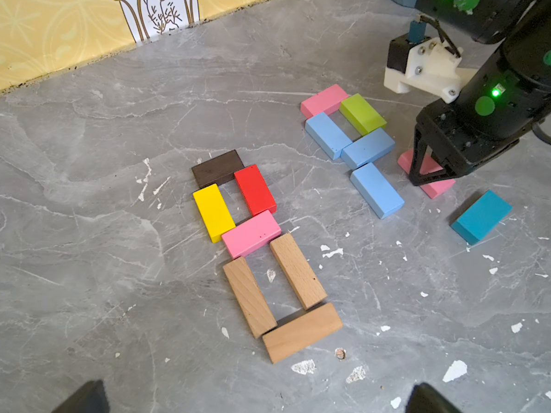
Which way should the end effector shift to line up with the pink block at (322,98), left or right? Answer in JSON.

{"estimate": "right"}

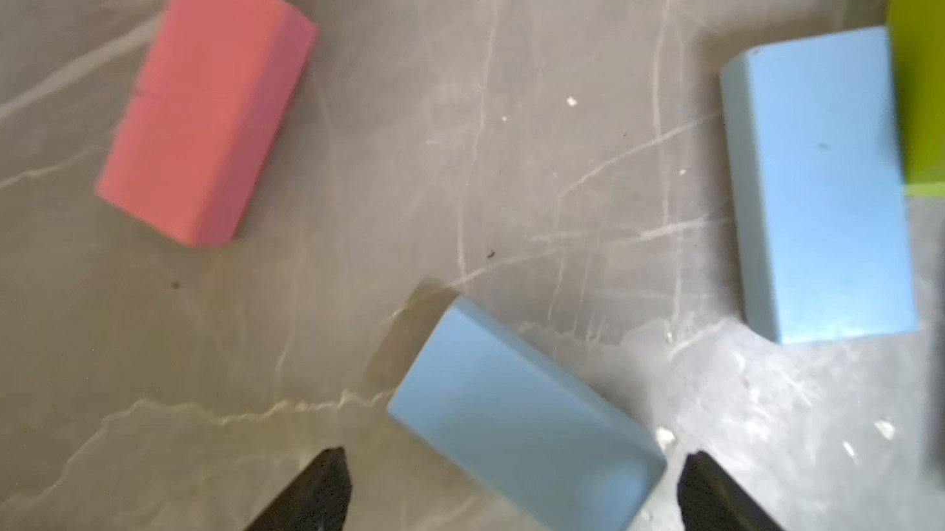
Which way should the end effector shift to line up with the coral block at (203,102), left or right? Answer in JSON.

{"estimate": "left"}

